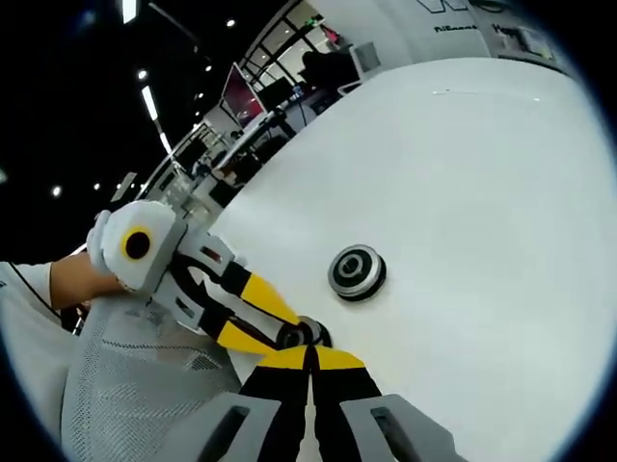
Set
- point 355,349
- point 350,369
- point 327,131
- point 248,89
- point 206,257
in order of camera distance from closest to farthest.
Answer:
point 350,369
point 355,349
point 206,257
point 327,131
point 248,89

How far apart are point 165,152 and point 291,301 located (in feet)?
17.39

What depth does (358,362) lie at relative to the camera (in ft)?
0.27

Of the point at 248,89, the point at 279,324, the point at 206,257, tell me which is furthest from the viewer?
the point at 248,89

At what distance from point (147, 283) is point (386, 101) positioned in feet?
1.82

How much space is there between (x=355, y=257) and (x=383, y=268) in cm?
2.2

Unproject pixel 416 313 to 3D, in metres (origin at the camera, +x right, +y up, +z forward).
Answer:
(0.069, -0.045, 0.115)

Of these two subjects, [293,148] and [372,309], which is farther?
[293,148]

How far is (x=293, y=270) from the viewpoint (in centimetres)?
21.3

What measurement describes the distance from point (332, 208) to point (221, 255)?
140mm

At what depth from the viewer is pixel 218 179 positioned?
3115 millimetres

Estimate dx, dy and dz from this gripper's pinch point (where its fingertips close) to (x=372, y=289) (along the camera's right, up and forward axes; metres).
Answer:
(0.038, 0.031, 0.008)

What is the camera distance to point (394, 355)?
10.8 centimetres

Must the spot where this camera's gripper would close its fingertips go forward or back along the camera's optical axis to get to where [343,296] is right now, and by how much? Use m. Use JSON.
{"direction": "forward", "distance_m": 0.021}

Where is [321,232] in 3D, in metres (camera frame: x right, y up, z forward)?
(0.012, 0.014, 0.224)

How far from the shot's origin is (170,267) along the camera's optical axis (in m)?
0.15

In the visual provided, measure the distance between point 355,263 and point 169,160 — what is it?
211.09 inches

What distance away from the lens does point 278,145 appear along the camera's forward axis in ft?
7.28

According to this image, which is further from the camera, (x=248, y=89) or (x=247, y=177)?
(x=247, y=177)

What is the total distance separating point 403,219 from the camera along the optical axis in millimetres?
167

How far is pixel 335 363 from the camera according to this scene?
8.1 centimetres

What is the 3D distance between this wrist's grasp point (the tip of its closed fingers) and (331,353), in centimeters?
3.6

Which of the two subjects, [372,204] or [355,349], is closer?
[355,349]

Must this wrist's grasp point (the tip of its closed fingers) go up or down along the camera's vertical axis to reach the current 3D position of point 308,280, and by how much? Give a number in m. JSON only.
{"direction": "up", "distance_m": 0.028}

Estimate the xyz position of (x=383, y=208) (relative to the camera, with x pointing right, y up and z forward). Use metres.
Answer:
(0.071, 0.036, 0.189)

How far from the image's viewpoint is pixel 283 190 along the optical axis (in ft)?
1.19

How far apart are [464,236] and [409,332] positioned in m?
0.08
